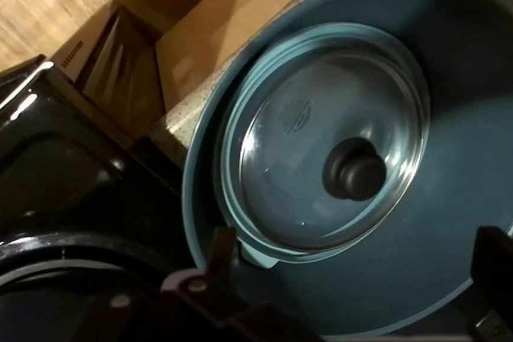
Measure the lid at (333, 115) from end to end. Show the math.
Actual size ≈ 21.2 cm
Edges: (265, 253), (377, 28)
Apparent size = √((377 - 265)² + (253 - 28)²) = 251 px
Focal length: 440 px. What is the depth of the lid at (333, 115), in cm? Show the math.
Depth = focal length × actual size / apparent size = 440 × 21.2 / 251 = 37.2 cm
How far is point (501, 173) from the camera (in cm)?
38.9
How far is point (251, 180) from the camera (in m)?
0.373
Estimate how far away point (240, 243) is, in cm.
39.3
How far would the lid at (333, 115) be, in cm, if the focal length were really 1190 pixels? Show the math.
Depth = focal length × actual size / apparent size = 1190 × 21.2 / 251 = 100.5 cm
